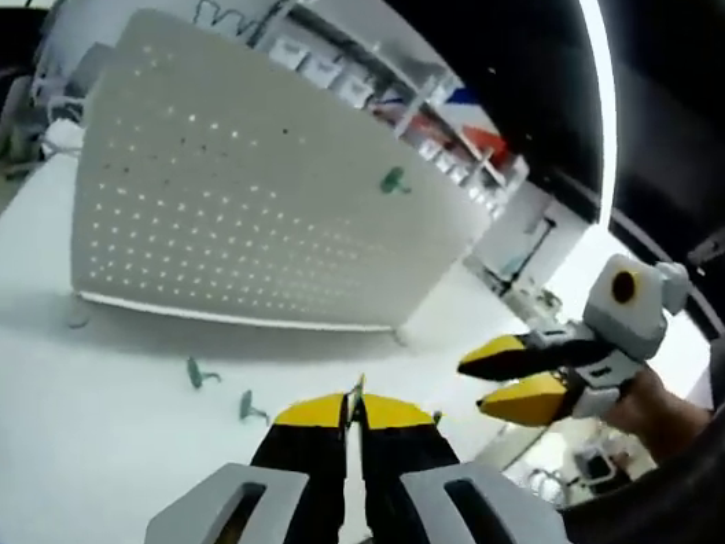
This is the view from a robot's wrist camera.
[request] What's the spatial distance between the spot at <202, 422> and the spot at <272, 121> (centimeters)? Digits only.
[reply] 35.7
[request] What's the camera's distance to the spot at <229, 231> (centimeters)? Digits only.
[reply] 33.9
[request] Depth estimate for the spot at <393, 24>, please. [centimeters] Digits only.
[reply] 220.7
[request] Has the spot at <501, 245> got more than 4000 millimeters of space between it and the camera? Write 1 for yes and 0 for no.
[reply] 1
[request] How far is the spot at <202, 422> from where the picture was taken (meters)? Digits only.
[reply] 0.276
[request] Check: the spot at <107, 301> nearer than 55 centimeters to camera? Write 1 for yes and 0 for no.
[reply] 1
